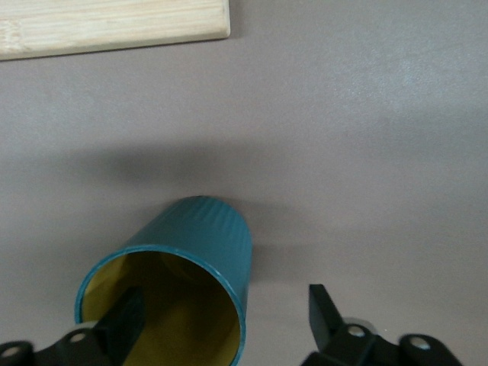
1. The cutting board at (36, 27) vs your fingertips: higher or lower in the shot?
Higher
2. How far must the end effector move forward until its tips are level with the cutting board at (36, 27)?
About 2.6 centimetres
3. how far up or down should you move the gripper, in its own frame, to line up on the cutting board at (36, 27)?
15.0 centimetres up
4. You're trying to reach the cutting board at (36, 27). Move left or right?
Left
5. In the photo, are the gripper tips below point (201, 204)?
Yes
